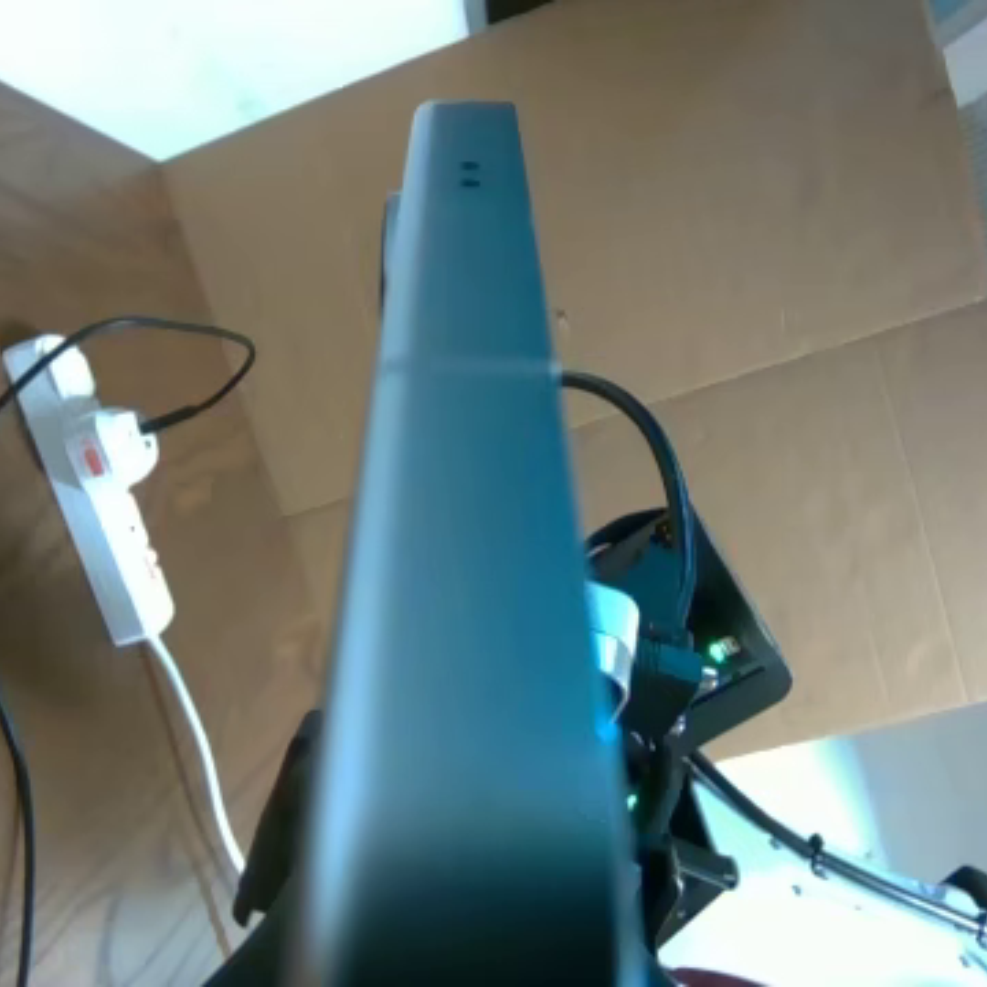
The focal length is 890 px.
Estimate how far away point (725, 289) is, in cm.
90.1
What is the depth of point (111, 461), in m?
0.560
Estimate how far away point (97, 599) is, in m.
0.591
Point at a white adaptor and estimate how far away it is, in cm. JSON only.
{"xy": [97, 453], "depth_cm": 55.7}
